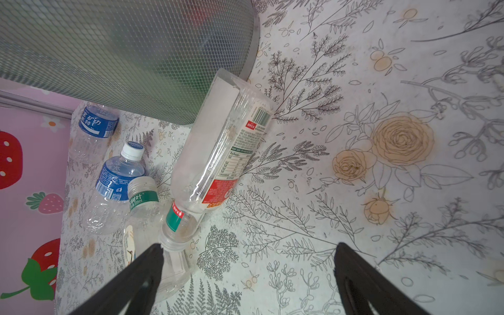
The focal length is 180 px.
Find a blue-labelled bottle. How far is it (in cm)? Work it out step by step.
Pixel: (107, 210)
Endpoints: (98, 233), (134, 142)
Size in pixels = sqrt((134 - 98)^2 + (233 - 142)^2) = 98 px
Physical size ≈ 16.4 cm
Depth = focal length * physical size / size in pixels = 180 * 16.4 / 98 = 30.1 cm
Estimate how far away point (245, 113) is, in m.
0.159
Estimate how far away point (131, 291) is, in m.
0.070
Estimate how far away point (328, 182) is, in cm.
16.6
